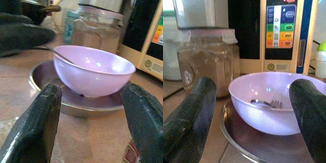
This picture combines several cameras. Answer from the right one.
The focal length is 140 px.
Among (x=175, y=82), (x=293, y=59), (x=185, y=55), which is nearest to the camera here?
(x=185, y=55)

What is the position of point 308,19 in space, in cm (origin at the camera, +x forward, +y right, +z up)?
(32.1, 15.2, 14.7)

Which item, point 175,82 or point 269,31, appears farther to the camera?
point 175,82

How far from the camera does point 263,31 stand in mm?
351

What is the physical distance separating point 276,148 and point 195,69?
0.689ft

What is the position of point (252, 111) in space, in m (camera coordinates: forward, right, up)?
(0.156, 0.009, -0.035)

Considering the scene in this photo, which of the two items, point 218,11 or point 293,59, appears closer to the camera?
point 218,11

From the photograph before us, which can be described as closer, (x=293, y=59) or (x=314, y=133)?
(x=314, y=133)

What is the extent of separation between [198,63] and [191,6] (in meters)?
0.103

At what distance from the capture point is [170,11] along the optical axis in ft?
1.235

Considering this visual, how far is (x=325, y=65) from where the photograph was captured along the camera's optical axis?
39.4cm

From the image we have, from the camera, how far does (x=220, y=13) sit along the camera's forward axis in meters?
0.267

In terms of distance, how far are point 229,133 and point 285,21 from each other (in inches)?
11.51

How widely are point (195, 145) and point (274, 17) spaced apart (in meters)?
0.344

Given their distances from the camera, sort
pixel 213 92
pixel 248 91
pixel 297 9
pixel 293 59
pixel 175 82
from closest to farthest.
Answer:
pixel 213 92 < pixel 248 91 < pixel 297 9 < pixel 293 59 < pixel 175 82

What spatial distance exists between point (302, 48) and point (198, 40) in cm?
24.9

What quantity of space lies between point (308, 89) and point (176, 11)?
26.9cm

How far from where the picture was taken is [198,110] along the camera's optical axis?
0.066 metres

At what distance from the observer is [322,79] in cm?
40.6

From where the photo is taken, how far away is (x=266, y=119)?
15.5 centimetres

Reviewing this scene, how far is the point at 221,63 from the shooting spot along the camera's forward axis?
0.883ft

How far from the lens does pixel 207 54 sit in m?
0.265

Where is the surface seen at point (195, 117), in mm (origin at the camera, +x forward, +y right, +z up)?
(63, -22, -17)
